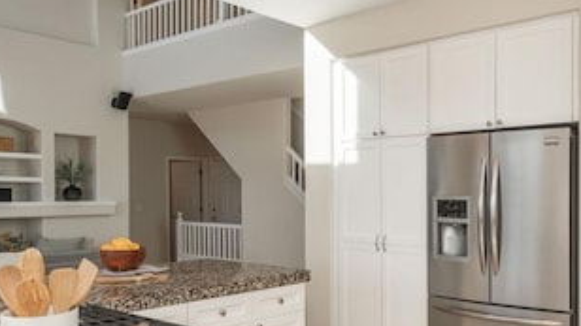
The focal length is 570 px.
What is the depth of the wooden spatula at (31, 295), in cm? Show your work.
Edges: (33, 278), (33, 317)
Real size parallel to the image plane ≈ 7.0 cm
Apparent size = 317 − 278 = 39 px
Distance = focal length × real size / apparent size = 570 × 7.0 / 39 = 102.3 cm
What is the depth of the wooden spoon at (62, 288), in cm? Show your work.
Edges: (62, 268), (62, 312)
Real size parallel to the image plane ≈ 8.4 cm
Apparent size = 312 − 268 = 44 px
Distance = focal length × real size / apparent size = 570 × 8.4 / 44 = 108.8 cm
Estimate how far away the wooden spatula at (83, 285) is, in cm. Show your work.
Edges: (90, 260), (74, 306)
Real size parallel to the image plane ≈ 9.5 cm
Apparent size = √((90 − 74)² + (306 − 260)²) = 49 px
Distance = focal length × real size / apparent size = 570 × 9.5 / 49 = 110.5 cm
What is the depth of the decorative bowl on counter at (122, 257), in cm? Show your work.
Edges: (99, 259), (145, 257)
Real size parallel to the image plane ≈ 21.0 cm
Apparent size = √((145 − 99)² + (259 − 257)²) = 46 px
Distance = focal length × real size / apparent size = 570 × 21.0 / 46 = 260.2 cm
